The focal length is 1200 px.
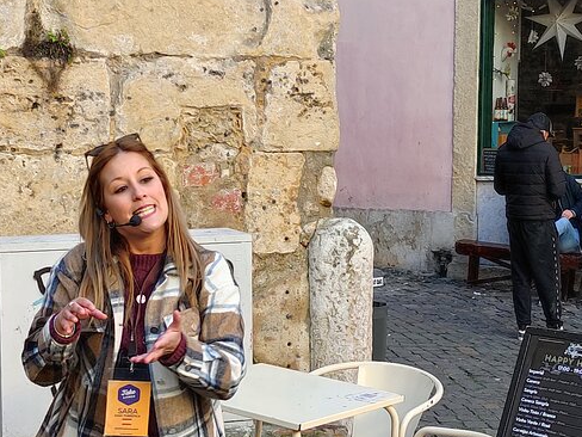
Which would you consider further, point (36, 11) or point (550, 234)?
point (550, 234)

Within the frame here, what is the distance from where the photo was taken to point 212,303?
2845 mm

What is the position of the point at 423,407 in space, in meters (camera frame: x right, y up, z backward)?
(0.44, -0.63, -4.02)

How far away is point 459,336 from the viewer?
8.99 m

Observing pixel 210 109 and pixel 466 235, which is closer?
pixel 210 109

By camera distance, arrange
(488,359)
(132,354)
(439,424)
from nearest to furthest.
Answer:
(132,354) < (439,424) < (488,359)

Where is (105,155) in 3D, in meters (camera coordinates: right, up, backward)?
(-0.45, 0.15, -2.94)

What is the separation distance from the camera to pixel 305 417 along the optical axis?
3.63 metres

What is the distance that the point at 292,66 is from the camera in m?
5.47

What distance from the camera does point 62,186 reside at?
5128 mm

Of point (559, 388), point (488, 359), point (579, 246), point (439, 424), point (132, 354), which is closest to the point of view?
point (132, 354)

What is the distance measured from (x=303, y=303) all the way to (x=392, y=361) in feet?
8.35

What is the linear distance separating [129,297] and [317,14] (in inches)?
116

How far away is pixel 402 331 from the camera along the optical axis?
9.13 m

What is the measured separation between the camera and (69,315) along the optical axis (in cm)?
264

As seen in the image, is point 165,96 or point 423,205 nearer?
point 165,96

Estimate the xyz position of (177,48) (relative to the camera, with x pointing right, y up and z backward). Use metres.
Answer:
(-0.50, 0.74, -5.26)

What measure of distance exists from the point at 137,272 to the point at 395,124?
387 inches

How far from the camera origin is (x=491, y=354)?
8370 millimetres

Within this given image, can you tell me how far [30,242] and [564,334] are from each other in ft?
7.04

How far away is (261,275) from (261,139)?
2.03ft

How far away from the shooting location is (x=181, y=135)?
5.32 m

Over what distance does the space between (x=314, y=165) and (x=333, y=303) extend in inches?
25.4
